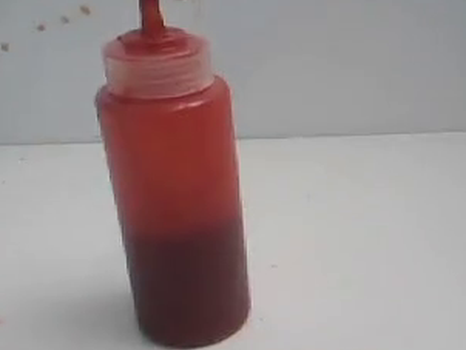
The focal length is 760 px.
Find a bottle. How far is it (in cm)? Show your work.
Pixel: (173, 181)
Endpoints: (109, 165), (234, 147)
Span in pixels = √((234 - 109)² + (165 - 147)²) = 126 px
Real span ≈ 6.8 cm
Distance = focal length · real span / span in pixels = 760 · 6.8 / 126 = 41.0 cm
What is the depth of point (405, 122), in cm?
73.0
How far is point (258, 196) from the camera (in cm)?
62.9
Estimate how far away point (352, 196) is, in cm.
62.3
